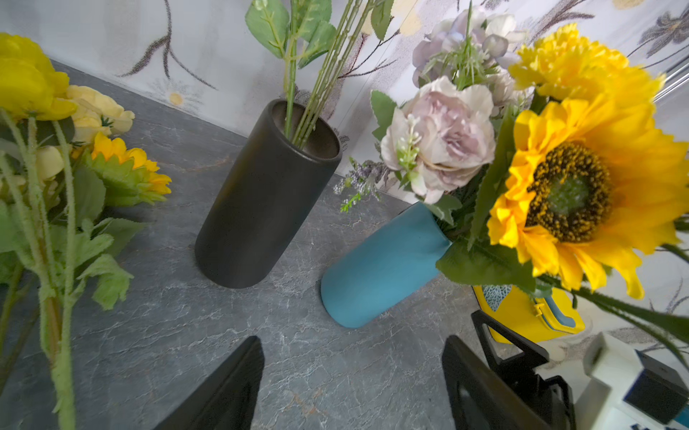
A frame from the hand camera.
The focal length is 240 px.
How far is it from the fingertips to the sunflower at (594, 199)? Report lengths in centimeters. 13.8 centimeters.
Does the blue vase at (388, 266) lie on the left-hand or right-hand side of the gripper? Right.
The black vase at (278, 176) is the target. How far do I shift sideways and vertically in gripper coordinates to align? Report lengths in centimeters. Left by 5.7 centimeters and up by 2.6 centimeters.
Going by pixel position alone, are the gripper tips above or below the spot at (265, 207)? Below.
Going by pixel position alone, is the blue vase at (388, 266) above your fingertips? Yes.
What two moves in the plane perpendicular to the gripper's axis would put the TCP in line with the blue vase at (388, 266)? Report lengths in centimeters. Right by 4.5 centimeters and down by 8.9 centimeters.
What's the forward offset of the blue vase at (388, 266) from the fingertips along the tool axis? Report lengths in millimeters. 159 millimeters.
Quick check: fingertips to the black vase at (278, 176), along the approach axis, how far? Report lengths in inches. 4.7 inches.
